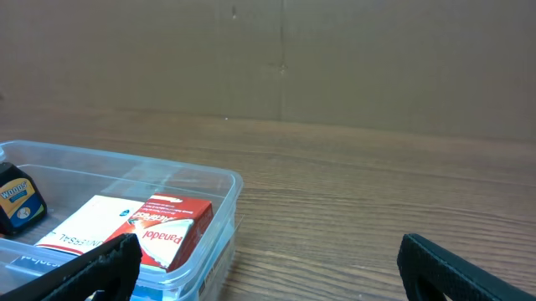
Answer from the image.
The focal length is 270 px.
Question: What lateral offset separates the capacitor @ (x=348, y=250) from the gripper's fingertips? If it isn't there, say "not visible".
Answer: not visible

